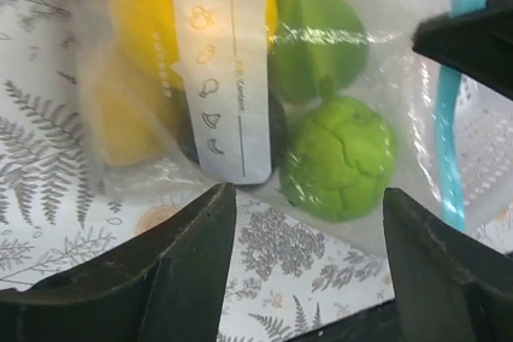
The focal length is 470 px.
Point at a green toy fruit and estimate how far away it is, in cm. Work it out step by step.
Pixel: (338, 160)
Opposite edges: (319, 216), (358, 100)
Size in the image = √((358 - 319)² + (216 - 100)²) = 122 px
True size ≈ 7.0 cm
Depth = focal length × true size / size in the image = 470 × 7.0 / 122 = 27.0 cm
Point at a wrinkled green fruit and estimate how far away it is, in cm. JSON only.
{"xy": [319, 48], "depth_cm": 22.3}
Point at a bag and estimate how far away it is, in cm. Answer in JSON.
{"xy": [247, 10], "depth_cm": 20.3}
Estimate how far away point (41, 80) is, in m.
0.29
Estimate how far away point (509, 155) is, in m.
0.45
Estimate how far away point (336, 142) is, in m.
0.25
